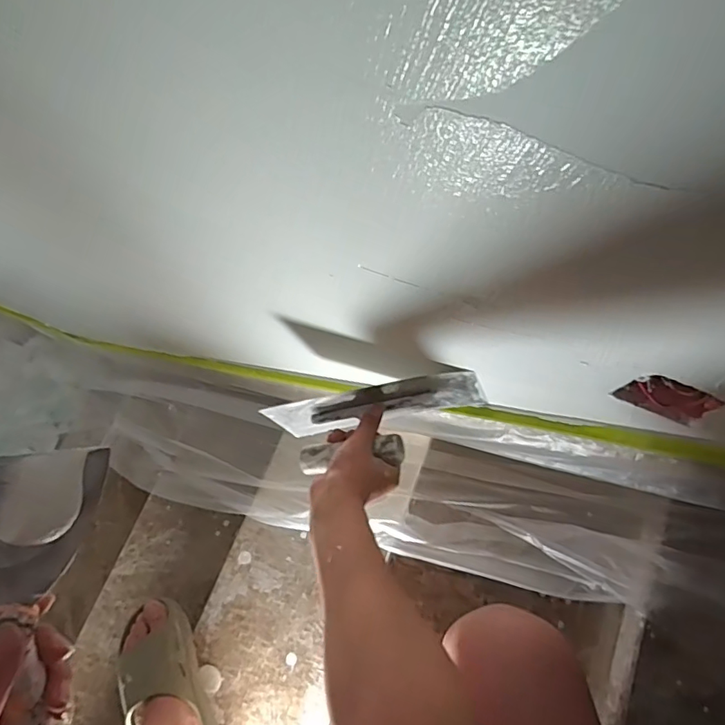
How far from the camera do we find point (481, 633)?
427 millimetres

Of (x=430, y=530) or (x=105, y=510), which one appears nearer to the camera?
(x=430, y=530)

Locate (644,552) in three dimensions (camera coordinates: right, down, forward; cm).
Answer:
(27.5, 18.5, 50.0)

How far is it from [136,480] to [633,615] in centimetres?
94.7

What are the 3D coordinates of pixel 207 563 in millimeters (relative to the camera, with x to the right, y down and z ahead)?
(-302, 392, 1001)

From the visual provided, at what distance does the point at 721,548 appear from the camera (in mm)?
493

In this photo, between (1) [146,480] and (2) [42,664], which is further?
(1) [146,480]

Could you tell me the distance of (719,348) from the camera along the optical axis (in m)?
0.349

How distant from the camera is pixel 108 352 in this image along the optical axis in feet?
4.419

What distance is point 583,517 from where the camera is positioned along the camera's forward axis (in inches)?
21.87

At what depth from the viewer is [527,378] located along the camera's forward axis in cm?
53.3

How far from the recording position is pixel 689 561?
48.4cm

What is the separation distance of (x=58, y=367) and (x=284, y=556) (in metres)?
1.014

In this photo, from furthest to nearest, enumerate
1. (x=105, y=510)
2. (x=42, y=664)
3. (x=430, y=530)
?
1. (x=105, y=510)
2. (x=430, y=530)
3. (x=42, y=664)

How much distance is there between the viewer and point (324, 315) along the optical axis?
1113mm

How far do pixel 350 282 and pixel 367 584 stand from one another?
78.9 centimetres

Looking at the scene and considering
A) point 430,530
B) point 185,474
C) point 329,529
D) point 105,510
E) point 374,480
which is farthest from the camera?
point 105,510

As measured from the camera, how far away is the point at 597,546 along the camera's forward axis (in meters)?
0.523

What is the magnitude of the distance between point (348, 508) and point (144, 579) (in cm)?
70.8

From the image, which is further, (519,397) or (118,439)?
(118,439)

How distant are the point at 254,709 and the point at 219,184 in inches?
35.67

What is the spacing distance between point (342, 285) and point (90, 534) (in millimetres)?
788

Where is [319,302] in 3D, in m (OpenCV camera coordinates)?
(-0.094, -0.129, 1.114)
